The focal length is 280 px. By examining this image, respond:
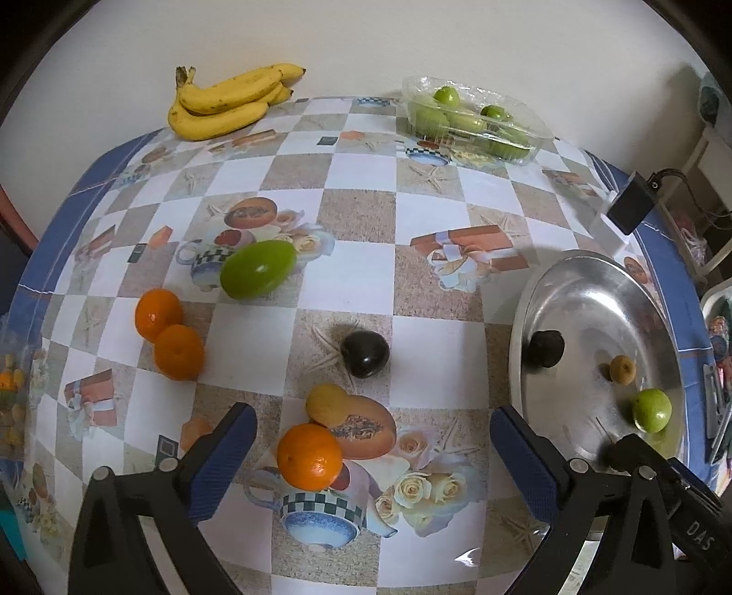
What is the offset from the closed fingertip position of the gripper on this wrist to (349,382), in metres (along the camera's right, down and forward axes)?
(-0.013, 0.002, 0.038)

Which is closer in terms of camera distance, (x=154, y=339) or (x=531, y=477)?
(x=531, y=477)

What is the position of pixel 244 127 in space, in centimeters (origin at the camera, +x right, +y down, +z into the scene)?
(-17.8, -27.4, 29.7)

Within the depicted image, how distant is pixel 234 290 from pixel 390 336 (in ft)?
0.350

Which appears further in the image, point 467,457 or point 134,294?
point 134,294

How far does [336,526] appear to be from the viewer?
131mm

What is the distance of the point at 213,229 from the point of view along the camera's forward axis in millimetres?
215

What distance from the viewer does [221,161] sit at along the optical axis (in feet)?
0.846

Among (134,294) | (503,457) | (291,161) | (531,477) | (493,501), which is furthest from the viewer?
(291,161)

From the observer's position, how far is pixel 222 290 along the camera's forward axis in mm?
192

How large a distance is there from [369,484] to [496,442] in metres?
0.083

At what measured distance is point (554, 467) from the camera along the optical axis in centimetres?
6.2

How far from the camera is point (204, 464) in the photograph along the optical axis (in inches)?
2.53

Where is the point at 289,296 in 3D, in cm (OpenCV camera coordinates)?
(-5.7, -1.8, 19.1)

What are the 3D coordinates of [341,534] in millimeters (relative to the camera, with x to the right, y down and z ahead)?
(-17, 124, 129)

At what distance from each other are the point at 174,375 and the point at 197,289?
7.8 cm

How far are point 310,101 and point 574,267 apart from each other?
421 mm

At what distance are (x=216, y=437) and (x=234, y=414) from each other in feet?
0.046

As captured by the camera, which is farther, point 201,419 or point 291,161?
point 291,161

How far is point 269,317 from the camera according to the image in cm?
18.4

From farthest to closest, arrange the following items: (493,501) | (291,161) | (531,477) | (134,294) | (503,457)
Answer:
(291,161)
(134,294)
(493,501)
(503,457)
(531,477)

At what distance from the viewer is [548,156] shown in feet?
0.979

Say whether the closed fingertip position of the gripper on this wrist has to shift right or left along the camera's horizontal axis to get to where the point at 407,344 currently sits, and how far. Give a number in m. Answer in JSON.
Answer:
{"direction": "right", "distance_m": 0.024}

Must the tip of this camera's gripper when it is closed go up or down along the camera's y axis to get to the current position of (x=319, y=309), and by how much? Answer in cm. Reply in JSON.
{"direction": "up", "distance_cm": 4.4}

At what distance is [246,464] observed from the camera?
0.472ft

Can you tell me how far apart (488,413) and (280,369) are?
0.447 ft

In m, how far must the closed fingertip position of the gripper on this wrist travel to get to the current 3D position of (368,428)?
0.039
